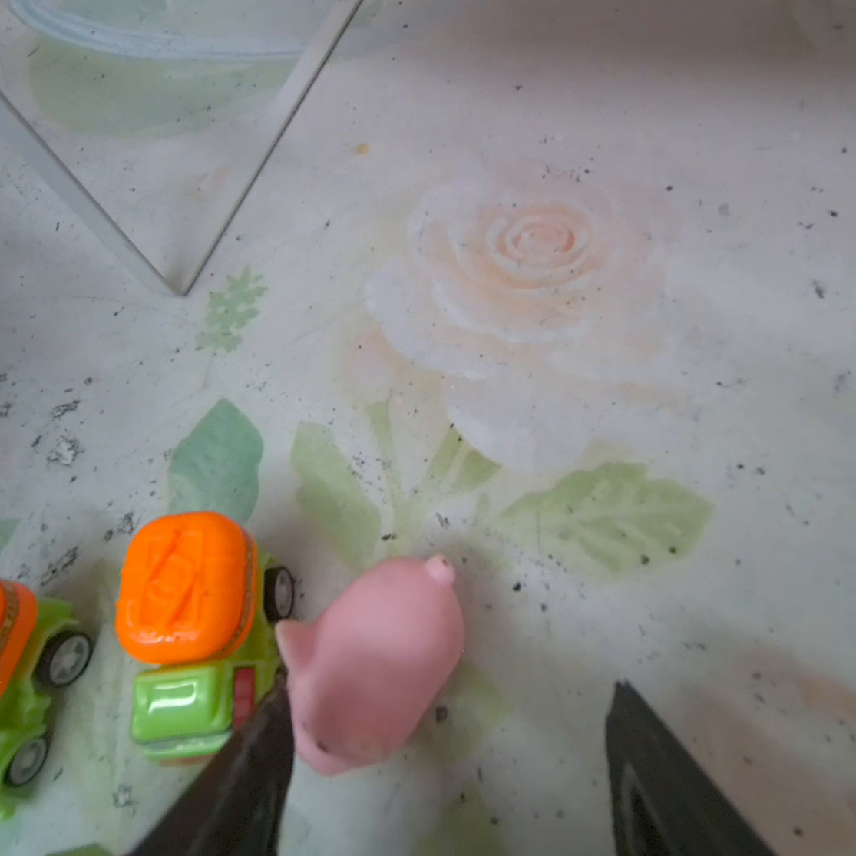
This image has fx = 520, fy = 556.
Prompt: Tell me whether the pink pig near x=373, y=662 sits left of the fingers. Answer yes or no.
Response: yes

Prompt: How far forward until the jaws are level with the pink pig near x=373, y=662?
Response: Approx. 13 millimeters.

